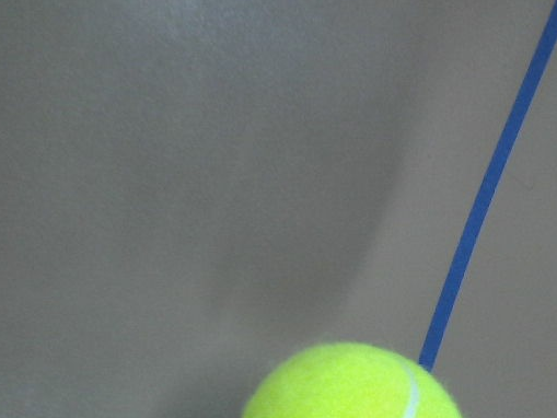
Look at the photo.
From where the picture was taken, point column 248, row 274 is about twenty-three centimetres away.
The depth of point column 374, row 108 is twenty-four centimetres.
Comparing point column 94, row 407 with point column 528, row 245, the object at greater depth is point column 528, row 245.
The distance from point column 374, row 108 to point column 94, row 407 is eighteen centimetres.
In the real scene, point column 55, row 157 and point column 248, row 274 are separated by nine centimetres, point to point.
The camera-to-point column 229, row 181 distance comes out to twenty-two centimetres.
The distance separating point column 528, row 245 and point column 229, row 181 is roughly seventeen centimetres.
